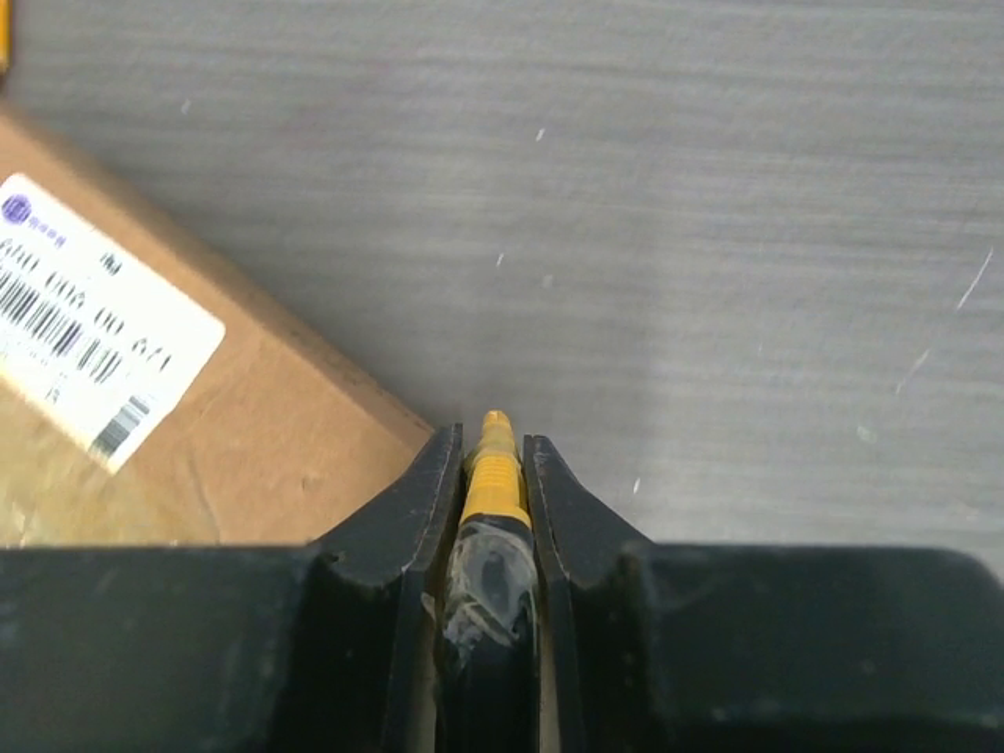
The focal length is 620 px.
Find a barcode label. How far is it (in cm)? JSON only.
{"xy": [134, 411], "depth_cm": 15.9}
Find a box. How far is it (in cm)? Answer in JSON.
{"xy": [176, 411], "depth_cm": 16.0}
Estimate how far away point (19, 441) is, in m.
0.156
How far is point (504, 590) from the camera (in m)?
0.078
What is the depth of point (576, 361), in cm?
25.1
